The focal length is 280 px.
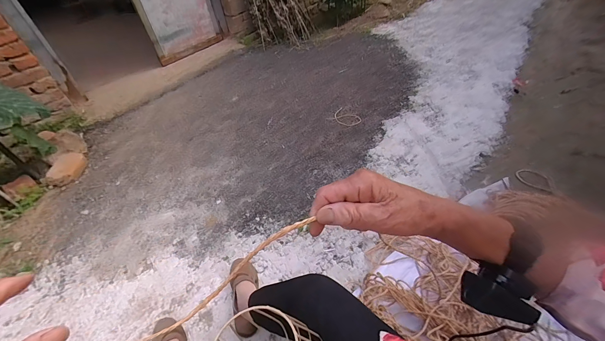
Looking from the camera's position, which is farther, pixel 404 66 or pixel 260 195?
pixel 404 66

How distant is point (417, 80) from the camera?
2.02 m

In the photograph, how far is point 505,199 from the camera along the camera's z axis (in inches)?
40.98

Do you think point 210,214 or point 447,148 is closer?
point 210,214

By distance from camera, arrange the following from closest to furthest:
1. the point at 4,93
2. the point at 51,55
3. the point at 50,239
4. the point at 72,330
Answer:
the point at 72,330 → the point at 50,239 → the point at 4,93 → the point at 51,55

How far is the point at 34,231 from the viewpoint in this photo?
1.22 m

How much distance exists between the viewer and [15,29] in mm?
1572

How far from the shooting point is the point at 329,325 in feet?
1.44

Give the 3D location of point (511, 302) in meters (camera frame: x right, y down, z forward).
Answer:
(0.193, 0.122, 0.256)

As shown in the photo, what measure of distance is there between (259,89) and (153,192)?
1080 millimetres

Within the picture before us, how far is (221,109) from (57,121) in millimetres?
1067

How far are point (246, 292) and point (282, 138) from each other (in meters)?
0.90

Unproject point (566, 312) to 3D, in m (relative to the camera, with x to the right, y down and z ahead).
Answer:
(0.251, 0.135, 0.263)

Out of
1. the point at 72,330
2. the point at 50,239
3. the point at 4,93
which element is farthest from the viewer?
the point at 4,93

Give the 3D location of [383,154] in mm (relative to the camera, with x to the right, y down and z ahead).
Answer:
(408, -82, 1396)

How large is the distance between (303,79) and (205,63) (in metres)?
1.00

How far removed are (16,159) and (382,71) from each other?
2370mm

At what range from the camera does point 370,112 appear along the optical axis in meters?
1.73

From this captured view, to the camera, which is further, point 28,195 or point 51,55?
point 51,55

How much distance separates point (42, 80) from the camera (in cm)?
170.8

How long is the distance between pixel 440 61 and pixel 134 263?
2.50m

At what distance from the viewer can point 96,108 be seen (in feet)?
6.52

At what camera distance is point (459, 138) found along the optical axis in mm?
1462
